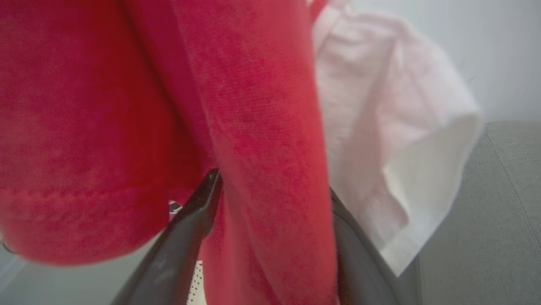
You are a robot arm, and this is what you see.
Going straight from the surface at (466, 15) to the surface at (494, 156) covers 0.247 metres.
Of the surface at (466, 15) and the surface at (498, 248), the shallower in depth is the surface at (498, 248).
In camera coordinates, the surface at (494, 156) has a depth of 0.303 metres.
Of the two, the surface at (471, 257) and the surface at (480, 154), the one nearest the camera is the surface at (471, 257).
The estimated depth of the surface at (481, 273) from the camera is 0.243 metres.
